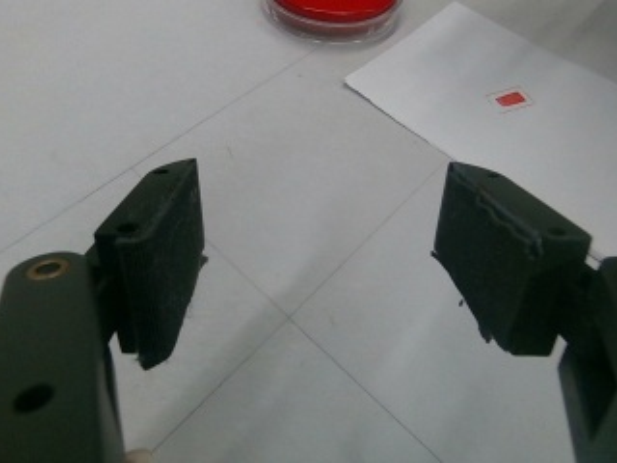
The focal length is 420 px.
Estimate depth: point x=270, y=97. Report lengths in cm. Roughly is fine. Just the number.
20

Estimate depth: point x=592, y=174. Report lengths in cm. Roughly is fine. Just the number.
19

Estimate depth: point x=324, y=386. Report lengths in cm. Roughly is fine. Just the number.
13

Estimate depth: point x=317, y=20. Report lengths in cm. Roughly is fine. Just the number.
21

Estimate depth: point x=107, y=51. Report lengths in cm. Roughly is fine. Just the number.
20

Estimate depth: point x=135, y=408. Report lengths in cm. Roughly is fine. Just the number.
12

